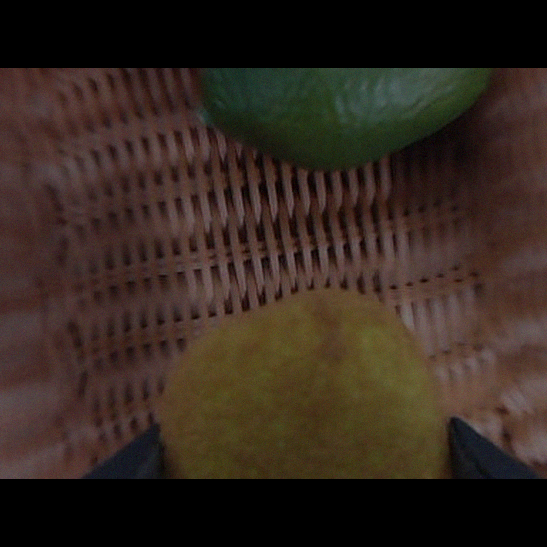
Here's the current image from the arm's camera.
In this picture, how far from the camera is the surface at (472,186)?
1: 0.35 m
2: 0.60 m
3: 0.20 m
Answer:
3: 0.20 m
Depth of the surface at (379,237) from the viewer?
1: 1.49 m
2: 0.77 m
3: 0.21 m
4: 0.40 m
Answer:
3: 0.21 m
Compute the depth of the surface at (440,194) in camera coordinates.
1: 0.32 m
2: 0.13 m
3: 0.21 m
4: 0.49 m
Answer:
3: 0.21 m
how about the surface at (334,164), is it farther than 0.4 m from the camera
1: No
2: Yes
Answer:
1: No
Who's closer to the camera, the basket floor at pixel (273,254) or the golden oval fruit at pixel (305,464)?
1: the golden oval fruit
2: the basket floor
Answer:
1: the golden oval fruit
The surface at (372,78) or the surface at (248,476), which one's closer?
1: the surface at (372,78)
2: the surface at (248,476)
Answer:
2: the surface at (248,476)
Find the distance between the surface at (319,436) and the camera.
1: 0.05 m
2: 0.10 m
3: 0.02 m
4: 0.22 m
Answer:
2: 0.10 m
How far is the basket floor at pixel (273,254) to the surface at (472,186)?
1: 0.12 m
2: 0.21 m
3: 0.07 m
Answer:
3: 0.07 m
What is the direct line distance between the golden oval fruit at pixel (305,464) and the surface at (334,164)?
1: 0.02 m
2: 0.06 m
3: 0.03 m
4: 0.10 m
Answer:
4: 0.10 m
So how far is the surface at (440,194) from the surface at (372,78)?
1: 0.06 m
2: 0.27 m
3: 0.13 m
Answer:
1: 0.06 m
